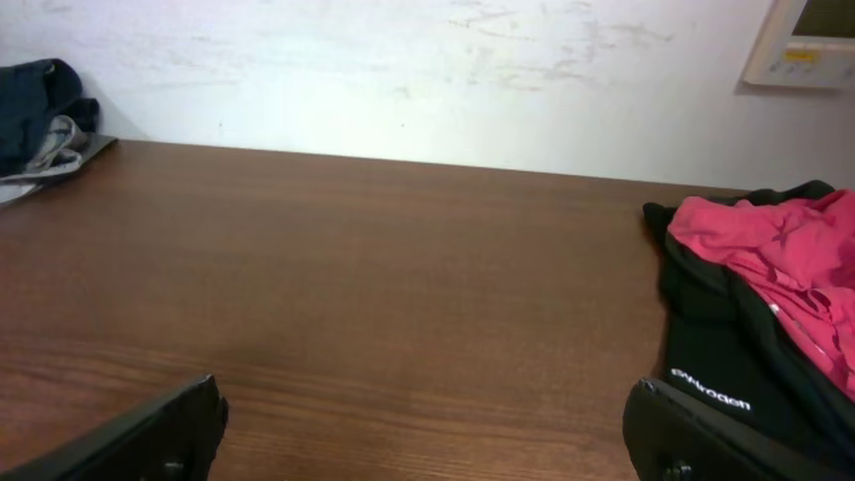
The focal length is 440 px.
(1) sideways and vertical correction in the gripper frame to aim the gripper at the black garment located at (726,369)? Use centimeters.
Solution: 22.1 right, 14.6 down
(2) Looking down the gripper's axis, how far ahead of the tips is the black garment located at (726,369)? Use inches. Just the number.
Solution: 7.0
